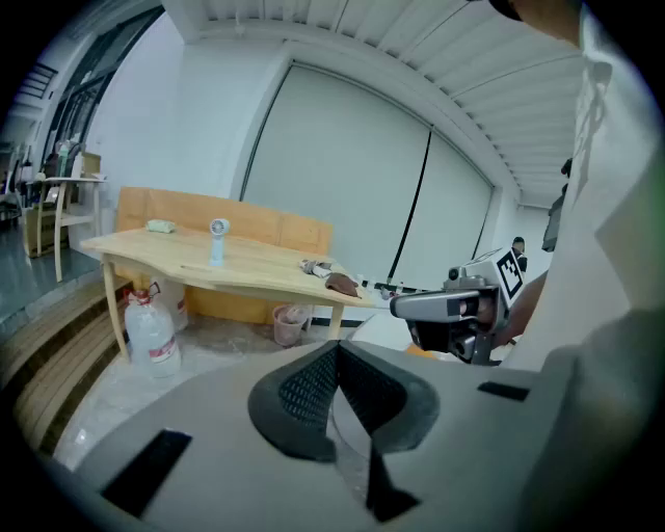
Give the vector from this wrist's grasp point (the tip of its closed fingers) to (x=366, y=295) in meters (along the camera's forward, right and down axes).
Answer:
(0.538, 0.124, 0.077)

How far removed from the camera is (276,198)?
4.316 feet

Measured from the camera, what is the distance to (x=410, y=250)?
1.819m

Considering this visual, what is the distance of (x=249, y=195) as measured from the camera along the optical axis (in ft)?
4.092

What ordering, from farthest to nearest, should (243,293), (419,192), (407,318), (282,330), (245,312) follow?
1. (419,192)
2. (245,312)
3. (282,330)
4. (243,293)
5. (407,318)

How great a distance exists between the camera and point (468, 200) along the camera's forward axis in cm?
185.2

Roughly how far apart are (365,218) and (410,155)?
3.128 feet

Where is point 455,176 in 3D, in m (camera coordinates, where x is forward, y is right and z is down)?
(1.681, 1.668, -1.232)

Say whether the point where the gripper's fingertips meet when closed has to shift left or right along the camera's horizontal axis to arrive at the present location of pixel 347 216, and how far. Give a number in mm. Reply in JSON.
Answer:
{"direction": "right", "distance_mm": 118}

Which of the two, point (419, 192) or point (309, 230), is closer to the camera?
point (309, 230)

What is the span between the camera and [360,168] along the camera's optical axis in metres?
1.407

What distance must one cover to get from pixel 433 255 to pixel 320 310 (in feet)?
5.438

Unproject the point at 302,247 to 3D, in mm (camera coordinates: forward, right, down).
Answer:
(1246, -259, -139)

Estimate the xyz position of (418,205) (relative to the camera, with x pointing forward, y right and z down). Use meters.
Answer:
(1.667, 0.986, -0.709)

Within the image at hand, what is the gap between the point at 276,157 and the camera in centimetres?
120.3

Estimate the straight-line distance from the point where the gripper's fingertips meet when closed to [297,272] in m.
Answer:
0.632

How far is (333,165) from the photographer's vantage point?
1343 millimetres

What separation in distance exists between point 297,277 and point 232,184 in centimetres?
98.1

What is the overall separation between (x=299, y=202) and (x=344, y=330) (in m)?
1.376

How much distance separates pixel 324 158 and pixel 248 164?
695mm

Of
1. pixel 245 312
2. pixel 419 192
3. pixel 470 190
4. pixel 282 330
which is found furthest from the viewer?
pixel 470 190

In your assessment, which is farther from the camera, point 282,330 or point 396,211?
point 396,211

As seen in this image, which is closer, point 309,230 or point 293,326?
point 293,326

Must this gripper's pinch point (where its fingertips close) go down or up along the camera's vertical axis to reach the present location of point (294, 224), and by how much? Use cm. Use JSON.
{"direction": "up", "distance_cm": 36.6}

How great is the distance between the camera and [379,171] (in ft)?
4.783

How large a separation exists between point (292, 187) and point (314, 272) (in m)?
0.991

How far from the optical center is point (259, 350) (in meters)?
1.020
